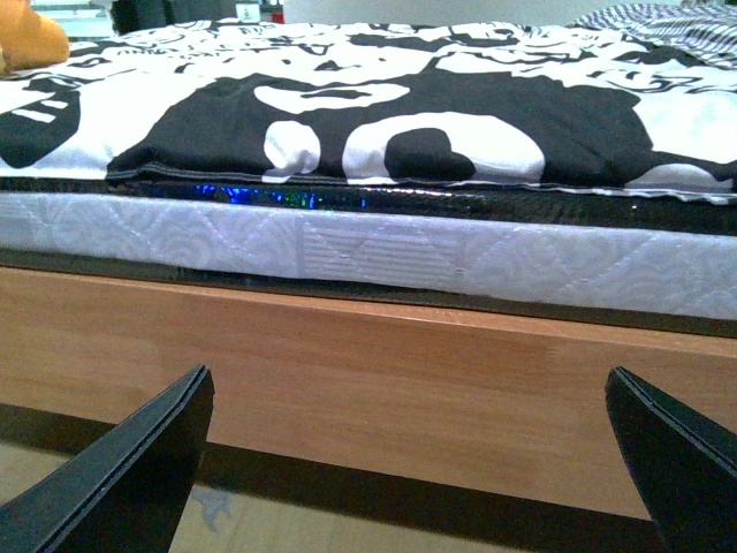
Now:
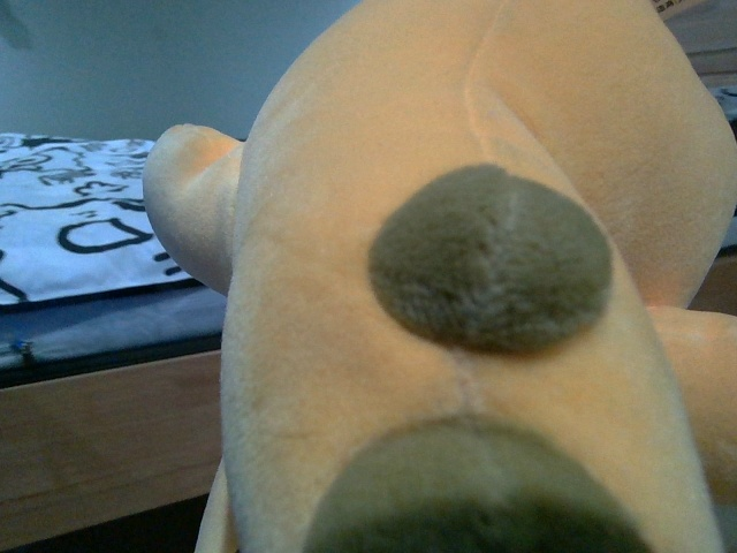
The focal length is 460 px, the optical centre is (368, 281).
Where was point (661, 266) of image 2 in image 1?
out of view
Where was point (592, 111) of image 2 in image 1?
out of view
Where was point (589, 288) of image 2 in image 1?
out of view
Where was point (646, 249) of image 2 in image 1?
out of view
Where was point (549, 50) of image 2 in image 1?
out of view
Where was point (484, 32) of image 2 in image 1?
out of view
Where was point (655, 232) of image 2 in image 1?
out of view
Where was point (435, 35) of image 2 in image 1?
out of view
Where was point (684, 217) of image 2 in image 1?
out of view
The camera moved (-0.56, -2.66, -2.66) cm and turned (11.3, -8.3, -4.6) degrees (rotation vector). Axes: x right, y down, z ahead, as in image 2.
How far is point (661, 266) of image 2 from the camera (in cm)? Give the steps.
Match in image 1: out of view, so can't triangulate
Depth ≈ 9.6 cm
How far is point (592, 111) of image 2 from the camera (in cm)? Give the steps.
Match in image 1: out of view, so can't triangulate
Depth ≈ 8.7 cm
